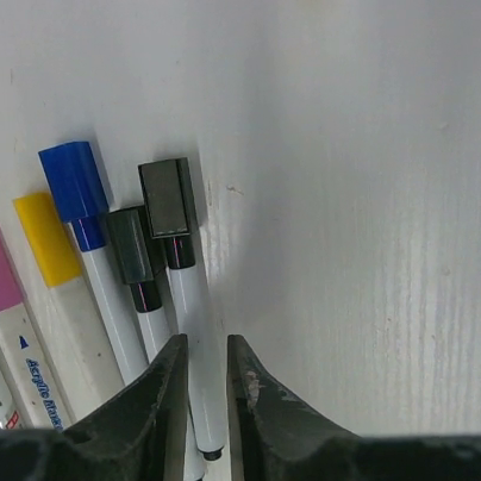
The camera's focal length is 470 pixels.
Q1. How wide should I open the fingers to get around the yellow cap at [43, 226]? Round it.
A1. 1 centimetre

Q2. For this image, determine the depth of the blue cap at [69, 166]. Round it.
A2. 14 centimetres

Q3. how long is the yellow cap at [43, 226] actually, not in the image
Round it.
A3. 3 centimetres

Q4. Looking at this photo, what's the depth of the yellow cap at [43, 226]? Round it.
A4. 15 centimetres

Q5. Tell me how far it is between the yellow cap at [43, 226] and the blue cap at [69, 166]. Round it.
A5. 2 centimetres

